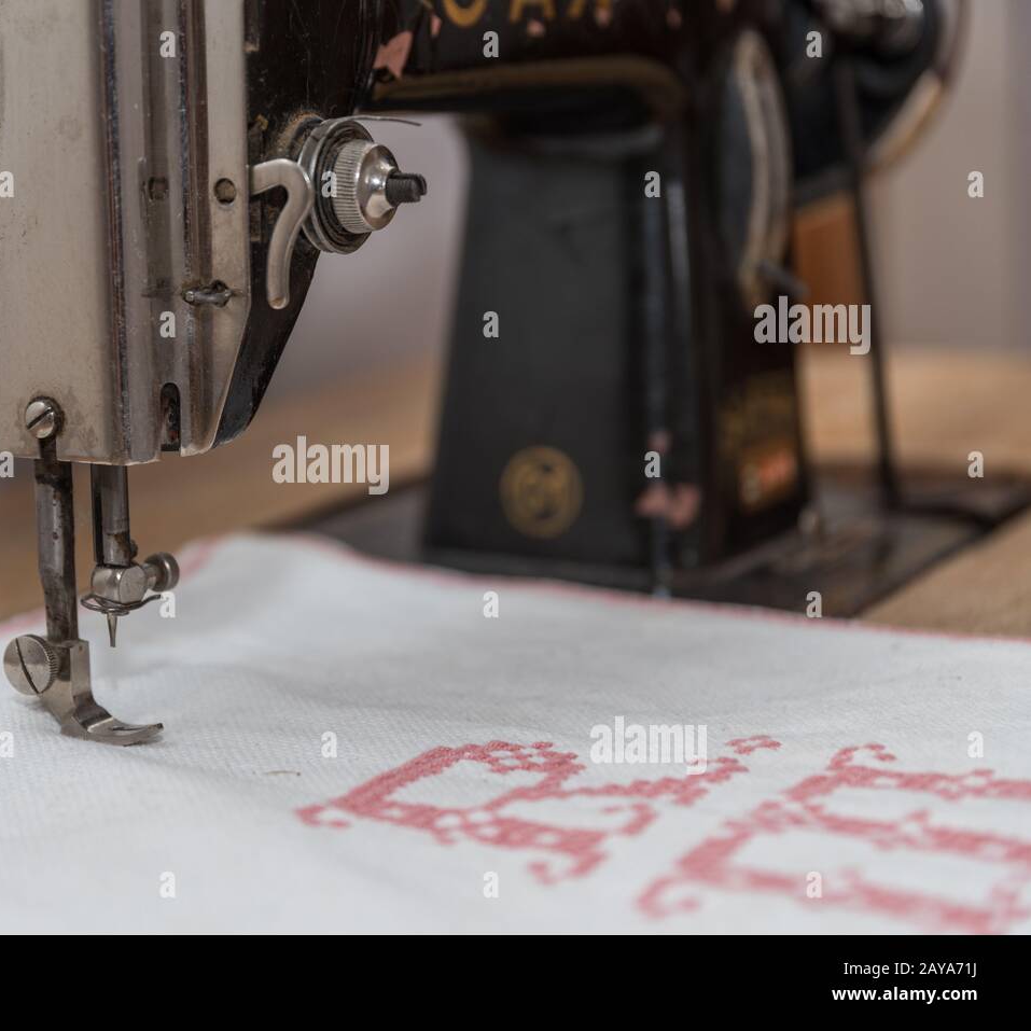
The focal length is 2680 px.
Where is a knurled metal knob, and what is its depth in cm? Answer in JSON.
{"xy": [371, 186], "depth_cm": 54.7}
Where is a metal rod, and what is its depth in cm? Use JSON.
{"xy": [866, 274], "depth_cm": 81.0}
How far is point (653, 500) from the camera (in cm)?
73.8
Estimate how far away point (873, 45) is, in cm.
79.3
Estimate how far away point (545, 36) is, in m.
0.643
